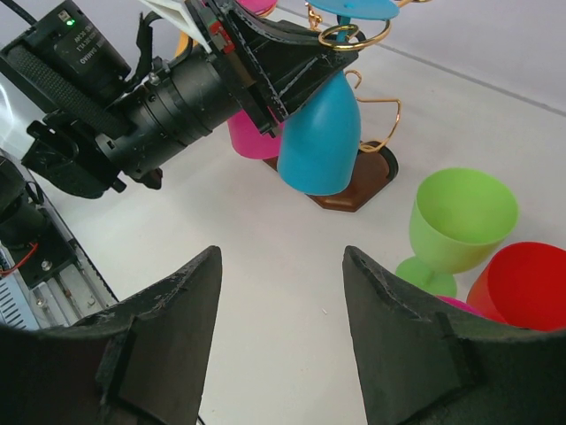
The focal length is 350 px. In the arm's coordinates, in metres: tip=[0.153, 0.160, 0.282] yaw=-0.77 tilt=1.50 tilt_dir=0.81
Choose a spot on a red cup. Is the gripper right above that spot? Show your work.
Red cup: at (519, 291)
Spot straight below the gripper: (311, 373)
Error right in the picture ≈ 0.178 m
Error up in the picture ≈ 0.033 m
Picture right, in the arm's axes = (cos(yaw), sin(yaw)) = (cos(-0.77), sin(-0.77)) = (0.718, -0.696)
Picture up, in the arm's axes = (-sin(yaw), cos(yaw)) = (0.696, 0.718)
Move = error right × picture right + error up × picture up = 0.178 × (0.718, -0.696) + 0.033 × (0.696, 0.718) = (0.151, -0.100) m
Target = tip + move = (0.153, 0.160) + (0.151, -0.100) = (0.304, 0.060) m
Distance to move = √(0.151² + (-0.100)²) = 0.181 m
Lined up (within 0.02 m)? 0.181 ≥ 0.02, so no
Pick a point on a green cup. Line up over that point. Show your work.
Green cup: at (464, 214)
Spot straight below the gripper: (311, 373)
Error right in the picture ≈ 0.164 m
Error up in the picture ≈ 0.120 m
Picture right, in the arm's axes = (cos(yaw), sin(yaw)) = (cos(-0.77), sin(-0.77)) = (0.718, -0.696)
Picture up, in the arm's axes = (-sin(yaw), cos(yaw)) = (0.696, 0.718)
Move = error right × picture right + error up × picture up = 0.164 × (0.718, -0.696) + 0.120 × (0.696, 0.718) = (0.201, -0.028) m
Target = tip + move = (0.153, 0.160) + (0.201, -0.028) = (0.354, 0.132) m
Distance to move = √(0.201² + (-0.028)²) = 0.203 m
Lined up before moving (within 0.02 m)? 0.203 ≥ 0.02, so no
